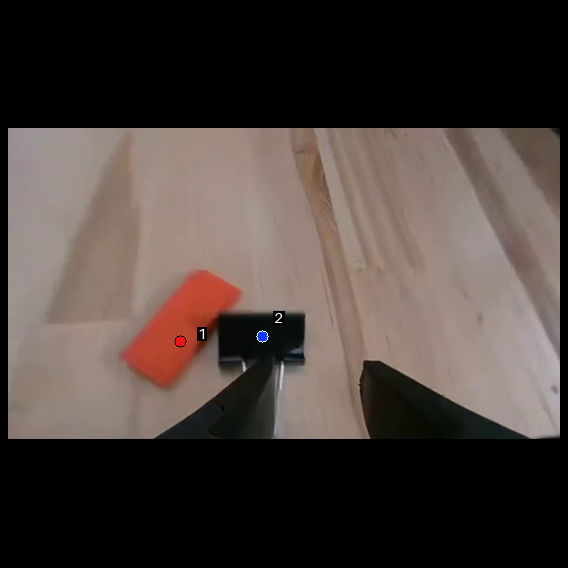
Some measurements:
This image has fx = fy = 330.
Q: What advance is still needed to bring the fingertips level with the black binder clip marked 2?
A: Estimated 15mm.
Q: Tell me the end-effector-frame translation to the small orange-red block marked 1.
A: The move is 51mm to the left, 3mm up and 13mm forward.
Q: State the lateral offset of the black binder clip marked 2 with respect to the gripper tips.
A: My estimate is 21mm to the left.
